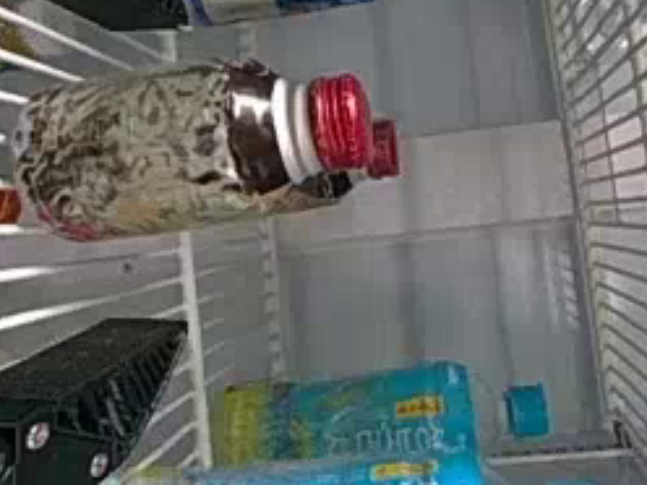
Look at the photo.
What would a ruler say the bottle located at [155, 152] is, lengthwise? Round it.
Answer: Maybe 13 centimeters.
